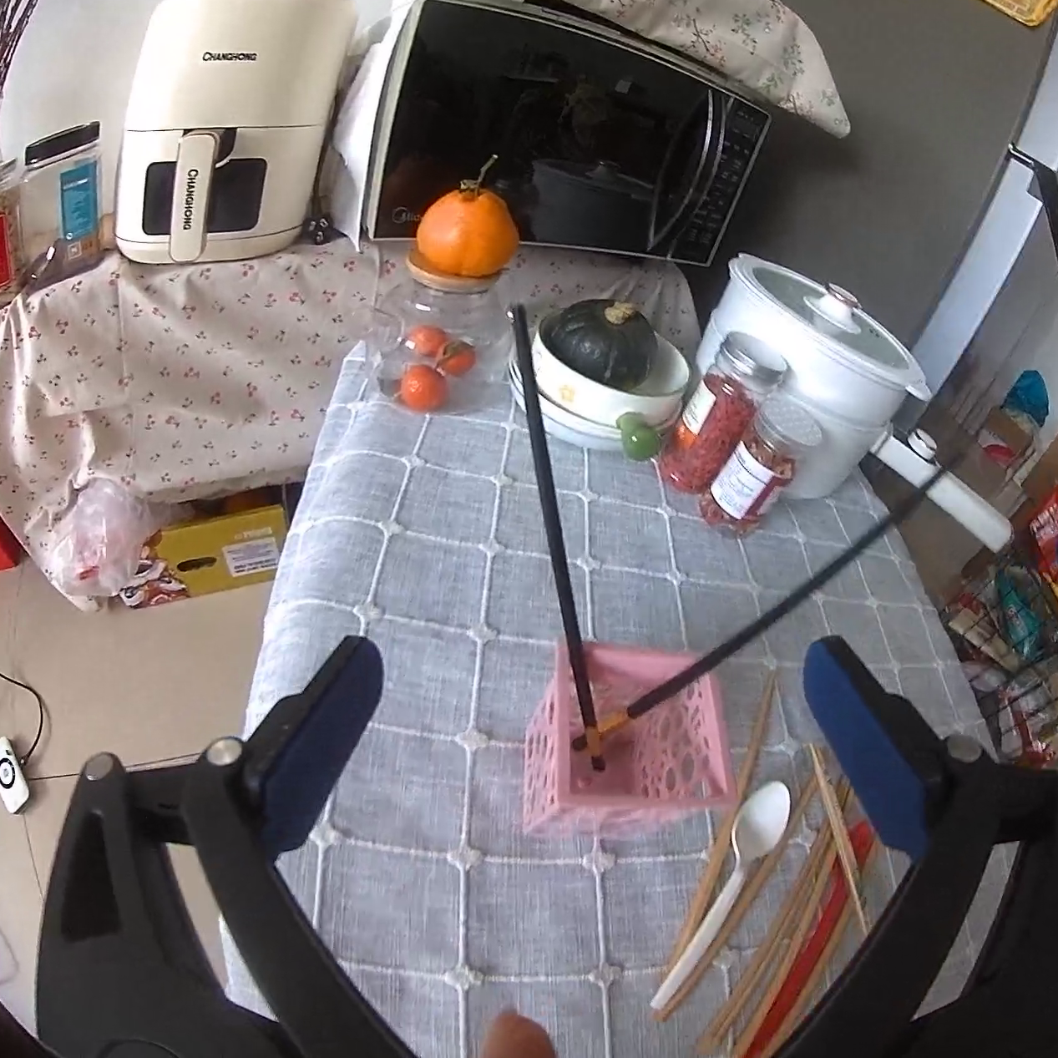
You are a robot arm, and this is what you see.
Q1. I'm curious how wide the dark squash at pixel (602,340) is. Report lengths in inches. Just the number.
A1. 4.0

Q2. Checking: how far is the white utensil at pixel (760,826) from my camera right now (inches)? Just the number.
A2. 10.1

